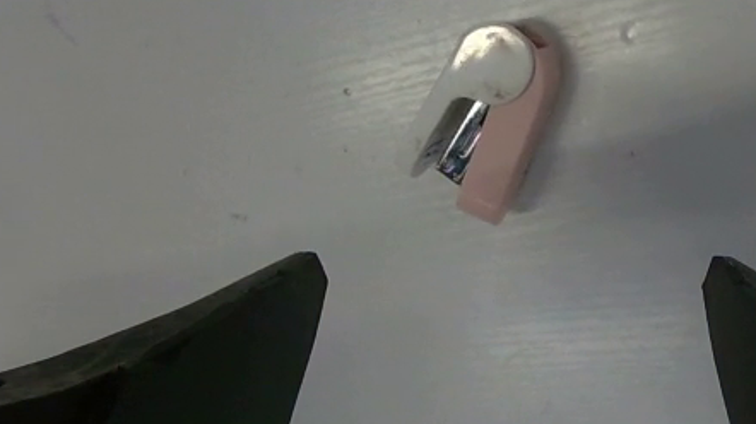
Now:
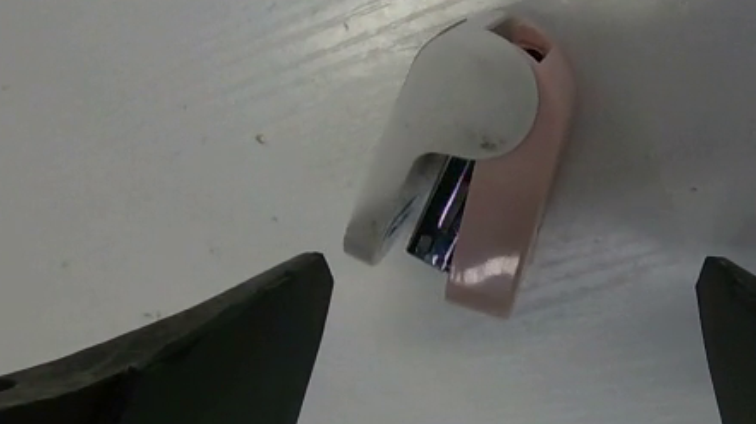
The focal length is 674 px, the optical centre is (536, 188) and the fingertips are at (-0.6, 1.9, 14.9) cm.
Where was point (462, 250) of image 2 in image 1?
[471, 172]
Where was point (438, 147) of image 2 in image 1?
[467, 93]
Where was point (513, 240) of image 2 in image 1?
[508, 169]
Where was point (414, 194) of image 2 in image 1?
[447, 127]
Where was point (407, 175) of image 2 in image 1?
[445, 111]
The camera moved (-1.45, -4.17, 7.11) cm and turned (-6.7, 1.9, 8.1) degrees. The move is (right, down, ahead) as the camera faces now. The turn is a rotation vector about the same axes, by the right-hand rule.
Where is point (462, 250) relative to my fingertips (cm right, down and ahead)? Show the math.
Same point in image 1: (471, 172)
Lens distortion: small
With the camera's turn undone = (471, 172) rotated by (6.7, -1.9, -8.1) degrees = (440, 104)
Disparity in y = 104 - 250 = -146 px
Pixels from centre = 104 - 188 = -84 px
Depth = (focal length * move down - pixels from centre * move ahead) / disparity = (674 * (-4.17) - (-84) * 7.11) / (-146) = (-2810.58 - (-597.24)) / (-146) = -2213.34 / (-146) = 15.2 cm
Right of the camera = (x - centre x) * depth / focal length = (462 - 536) * 15.2 / 674 = -1.7 cm
Down from the camera = (y - centre y) * depth / focal length = (250 - 188) * 15.2 / 674 = 1.4 cm
Offset = (right, down, depth) - fingertips = (-1.7, 1.4, 15.2) - (-0.6, 1.9, 14.9) = (-1.1, -0.5, 0.3) cm
Between the fingers? maybe
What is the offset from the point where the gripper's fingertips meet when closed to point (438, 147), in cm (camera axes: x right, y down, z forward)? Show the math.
Same point in image 1: (467, 93)
Lens distortion: small
With the camera's turn undone = (467, 93) rotated by (6.7, -1.9, -8.1) degrees = (424, 23)
Disparity in y = 23 - 147 = -124 px
Pixels from centre = 23 - 188 = -165 px
Depth = (focal length * move down - pixels from centre * move ahead) / disparity = (674 * (-4.17) - (-165) * 7.11) / (-124) = (-2810.58 - (-1173.15)) / (-124) = -1637.43 / (-124) = 13.2 cm
Right of the camera = (x - centre x) * depth / focal length = (438 - 536) * 13.2 / 674 = -1.9 cm
Down from the camera = (y - centre y) * depth / focal length = (147 - 188) * 13.2 / 674 = -0.8 cm
Offset = (right, down, depth) - fingertips = (-1.9, -0.8, 13.2) - (-0.6, 1.9, 14.9) = (-1.3, -2.7, -1.7) cm
Between the fingers? no
